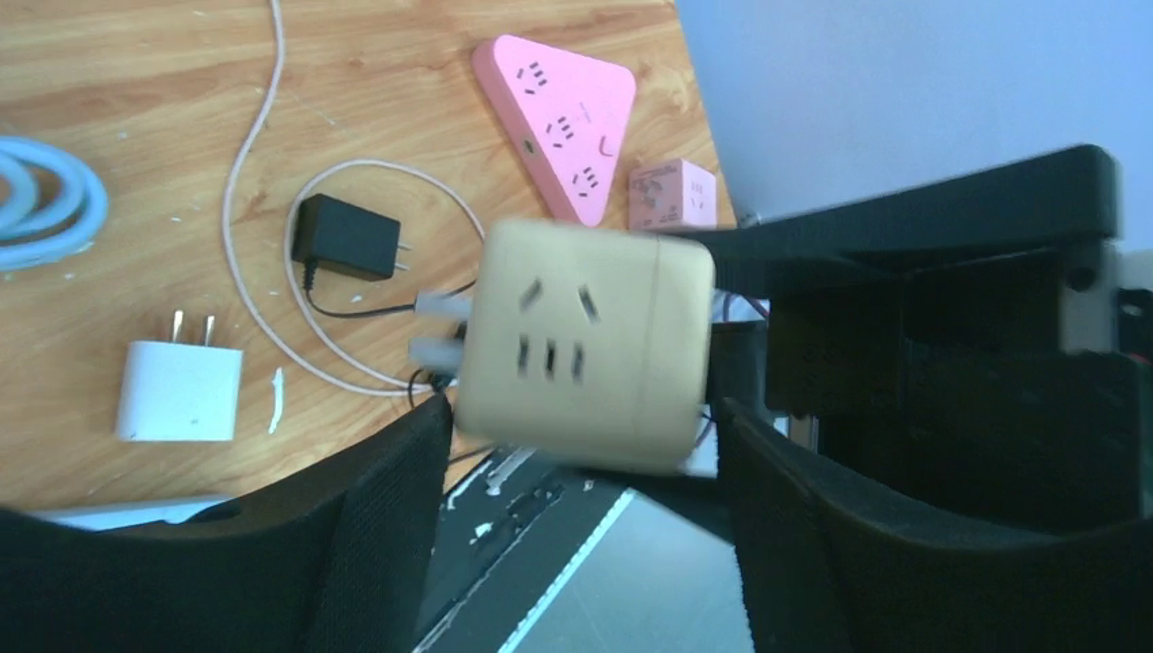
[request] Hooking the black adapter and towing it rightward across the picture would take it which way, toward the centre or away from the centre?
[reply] Toward the centre
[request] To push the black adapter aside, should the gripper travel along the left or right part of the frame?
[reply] Left
